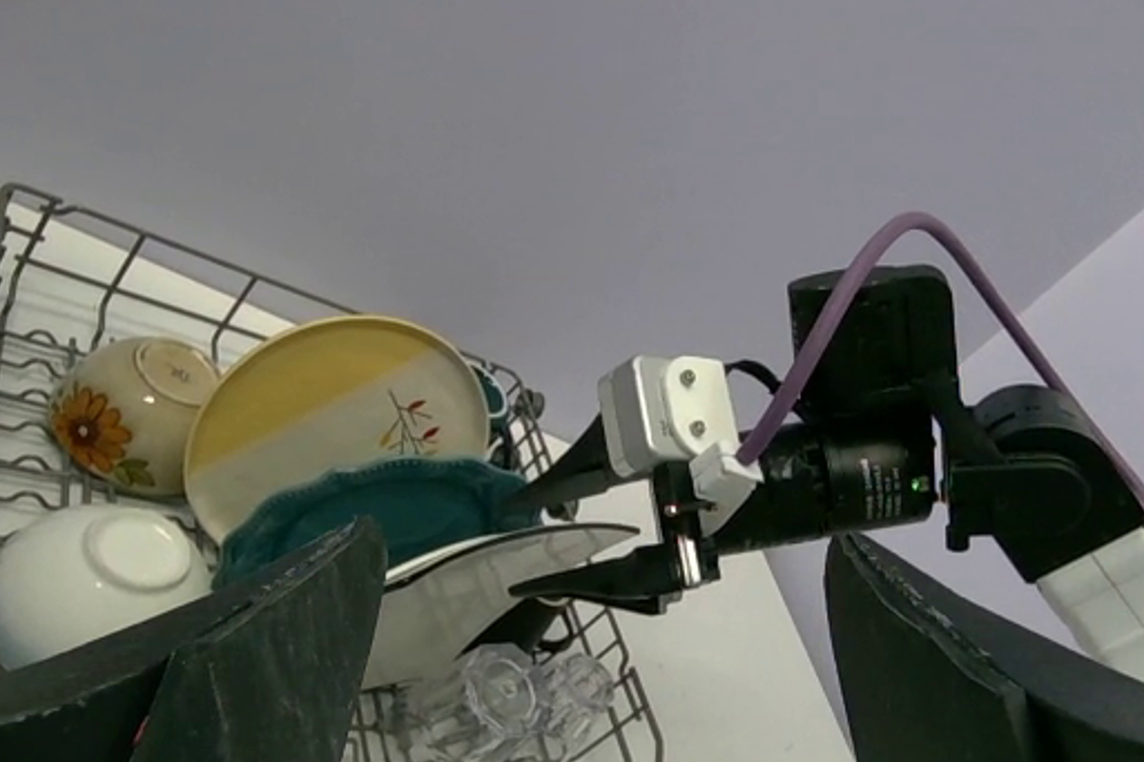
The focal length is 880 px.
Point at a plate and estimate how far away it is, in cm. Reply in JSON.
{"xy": [355, 391], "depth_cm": 59.2}
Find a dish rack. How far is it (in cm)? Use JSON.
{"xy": [72, 279], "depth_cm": 67.2}
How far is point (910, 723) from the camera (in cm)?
10.5
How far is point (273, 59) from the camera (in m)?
0.665
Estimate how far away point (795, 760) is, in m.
0.925
